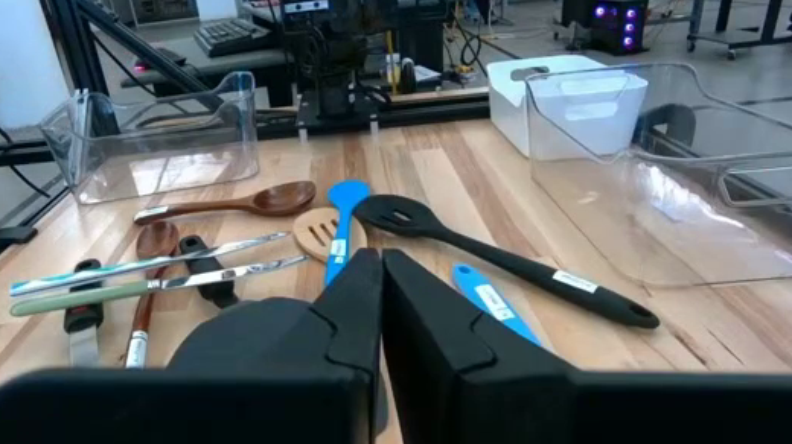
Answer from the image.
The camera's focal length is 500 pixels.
What forward advance puts the fingertips level with the small white label near 562,275 (centimeters)? Just the number. Answer: 22.0
How much more forward travel do the fingers need to be level with the blue spoon near 349,192 (centimeters)? Just the number. Answer: 40.2
State the up/down offset of the small white label near 562,275 from the gripper's pointing line in the gripper frame. Use centimeters. Just the number. Use signs: + is down. Answer: 13.4
Relative to the gripper, how far over to the left or right is the small white label near 562,275 (centimeters)? Just the number. Use signs: + is right. Answer: 15.6
